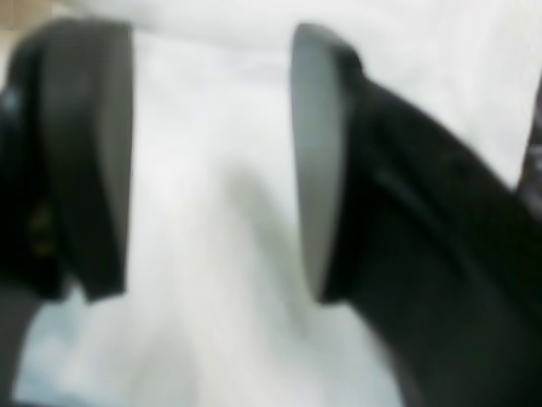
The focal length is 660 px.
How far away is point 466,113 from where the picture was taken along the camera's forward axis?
19.8cm

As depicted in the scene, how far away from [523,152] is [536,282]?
14.9 cm

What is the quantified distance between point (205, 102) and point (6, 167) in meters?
0.088

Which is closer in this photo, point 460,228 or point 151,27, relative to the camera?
point 460,228

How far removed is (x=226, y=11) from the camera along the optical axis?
169 millimetres

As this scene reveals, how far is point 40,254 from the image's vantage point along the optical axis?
0.094 meters

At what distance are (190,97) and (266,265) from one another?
47mm

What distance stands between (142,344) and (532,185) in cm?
12.4

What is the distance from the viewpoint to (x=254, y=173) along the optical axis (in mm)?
171

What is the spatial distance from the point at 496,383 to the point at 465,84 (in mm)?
142

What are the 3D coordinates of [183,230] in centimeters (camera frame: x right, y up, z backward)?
(-2.2, -0.6, -16.3)

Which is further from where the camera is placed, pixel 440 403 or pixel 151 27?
pixel 151 27

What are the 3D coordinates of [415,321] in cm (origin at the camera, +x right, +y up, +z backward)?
(1.7, -1.4, -8.5)

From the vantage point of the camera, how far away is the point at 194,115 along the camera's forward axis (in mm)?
165

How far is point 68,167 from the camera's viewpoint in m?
0.083

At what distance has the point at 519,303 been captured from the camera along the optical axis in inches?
2.59

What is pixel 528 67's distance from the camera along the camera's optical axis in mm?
208

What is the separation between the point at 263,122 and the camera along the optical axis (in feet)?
0.566

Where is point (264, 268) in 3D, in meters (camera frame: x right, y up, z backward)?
(-0.002, -0.016, -0.171)

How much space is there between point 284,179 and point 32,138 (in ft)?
0.318
